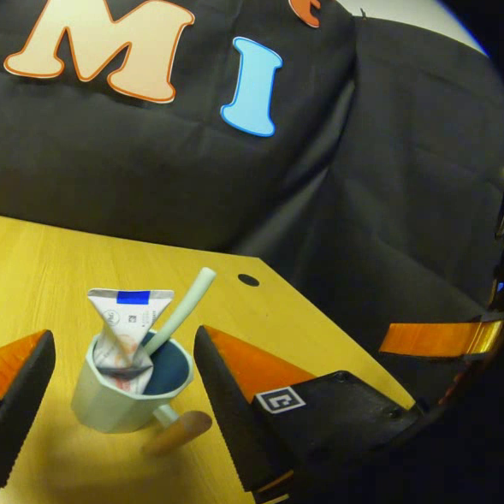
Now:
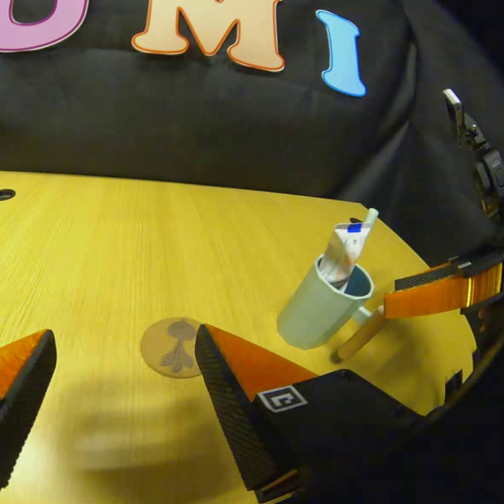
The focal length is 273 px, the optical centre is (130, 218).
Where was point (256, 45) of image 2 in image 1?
[144, 72]
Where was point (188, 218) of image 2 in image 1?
[19, 262]
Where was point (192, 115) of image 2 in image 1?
[54, 146]
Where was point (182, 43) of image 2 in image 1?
[57, 66]
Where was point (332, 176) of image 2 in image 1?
[226, 226]
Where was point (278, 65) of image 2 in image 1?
[167, 96]
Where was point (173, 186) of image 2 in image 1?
[25, 226]
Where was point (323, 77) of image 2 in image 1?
[222, 112]
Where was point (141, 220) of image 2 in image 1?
out of view
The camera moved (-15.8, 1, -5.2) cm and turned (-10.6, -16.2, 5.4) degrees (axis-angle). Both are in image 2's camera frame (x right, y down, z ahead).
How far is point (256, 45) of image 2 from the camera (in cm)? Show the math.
Same point in image 1: (144, 72)
Lens distortion: too large to triangulate
Depth by eye ~ 43.6 cm
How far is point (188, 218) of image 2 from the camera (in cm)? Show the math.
Same point in image 1: (19, 262)
Lens distortion: too large to triangulate
Depth by eye ~ 49.5 cm
